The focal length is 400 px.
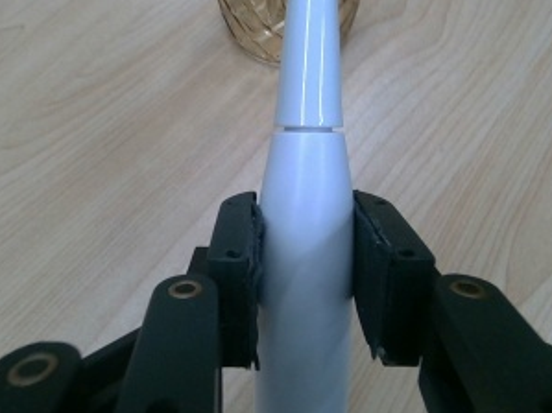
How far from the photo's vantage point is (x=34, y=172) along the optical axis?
0.191 metres

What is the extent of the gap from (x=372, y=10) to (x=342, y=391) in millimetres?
195

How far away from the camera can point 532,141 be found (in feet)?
0.643

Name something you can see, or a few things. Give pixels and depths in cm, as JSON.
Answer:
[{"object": "mug", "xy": [259, 17], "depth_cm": 17.7}, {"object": "toothbrush", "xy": [305, 222], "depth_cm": 9.0}]

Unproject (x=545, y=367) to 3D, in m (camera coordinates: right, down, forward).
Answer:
(0.036, 0.021, 0.054)

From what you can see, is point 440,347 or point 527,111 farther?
point 527,111

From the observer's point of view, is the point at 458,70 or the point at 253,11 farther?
the point at 458,70

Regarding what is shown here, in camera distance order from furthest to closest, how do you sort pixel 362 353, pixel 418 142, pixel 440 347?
pixel 418 142 → pixel 362 353 → pixel 440 347

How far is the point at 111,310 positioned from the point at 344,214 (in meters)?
0.127

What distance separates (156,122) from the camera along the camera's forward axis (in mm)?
198

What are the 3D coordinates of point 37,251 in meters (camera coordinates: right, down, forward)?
(-0.110, 0.021, 0.180)

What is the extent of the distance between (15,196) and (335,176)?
169mm

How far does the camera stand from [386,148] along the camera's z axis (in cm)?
19.5

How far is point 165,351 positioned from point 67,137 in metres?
0.174

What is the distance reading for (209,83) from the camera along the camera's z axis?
0.204 metres

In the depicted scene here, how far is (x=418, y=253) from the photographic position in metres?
0.076

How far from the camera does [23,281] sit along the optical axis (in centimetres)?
17.6

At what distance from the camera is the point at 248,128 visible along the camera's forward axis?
0.197 metres
